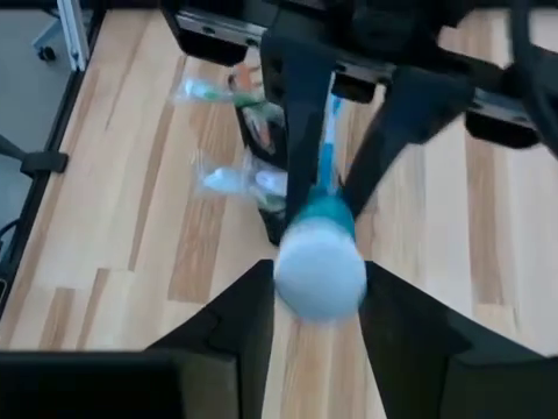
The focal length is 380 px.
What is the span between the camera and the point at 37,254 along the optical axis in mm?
433

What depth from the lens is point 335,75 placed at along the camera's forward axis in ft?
0.562

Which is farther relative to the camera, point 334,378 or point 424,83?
point 334,378

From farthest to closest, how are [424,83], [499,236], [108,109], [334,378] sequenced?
[108,109] > [499,236] > [334,378] > [424,83]

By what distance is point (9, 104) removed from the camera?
1537mm

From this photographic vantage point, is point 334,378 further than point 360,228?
No

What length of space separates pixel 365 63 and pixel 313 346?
0.288m

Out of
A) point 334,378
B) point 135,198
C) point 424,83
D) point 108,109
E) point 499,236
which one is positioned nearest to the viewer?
point 424,83

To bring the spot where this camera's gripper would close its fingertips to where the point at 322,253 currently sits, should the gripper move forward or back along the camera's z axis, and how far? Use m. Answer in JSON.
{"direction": "back", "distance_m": 0.023}

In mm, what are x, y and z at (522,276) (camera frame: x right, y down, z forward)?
(240, 66, 368)

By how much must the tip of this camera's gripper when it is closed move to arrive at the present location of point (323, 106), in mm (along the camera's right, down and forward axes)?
(6, -59, 37)

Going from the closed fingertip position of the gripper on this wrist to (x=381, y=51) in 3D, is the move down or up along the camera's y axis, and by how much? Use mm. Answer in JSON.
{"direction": "up", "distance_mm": 82}

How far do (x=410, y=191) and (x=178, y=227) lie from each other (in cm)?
26.1

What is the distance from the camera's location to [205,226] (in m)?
0.424

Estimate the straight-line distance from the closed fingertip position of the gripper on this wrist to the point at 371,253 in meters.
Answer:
0.298

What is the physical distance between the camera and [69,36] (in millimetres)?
505

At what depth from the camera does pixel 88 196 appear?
1.485ft

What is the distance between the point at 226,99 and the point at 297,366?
0.255 m

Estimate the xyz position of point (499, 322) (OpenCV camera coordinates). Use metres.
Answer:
(0.211, 0.108, 0.356)

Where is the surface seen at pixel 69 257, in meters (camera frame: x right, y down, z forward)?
(-0.239, 0.055, 0.428)

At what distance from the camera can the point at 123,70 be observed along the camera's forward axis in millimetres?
513

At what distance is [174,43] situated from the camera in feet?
1.704

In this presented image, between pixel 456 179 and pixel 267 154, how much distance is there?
20.9cm

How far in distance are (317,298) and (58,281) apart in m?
0.423

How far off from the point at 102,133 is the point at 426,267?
41.8 centimetres

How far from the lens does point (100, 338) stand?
394mm

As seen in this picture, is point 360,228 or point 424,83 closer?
point 424,83
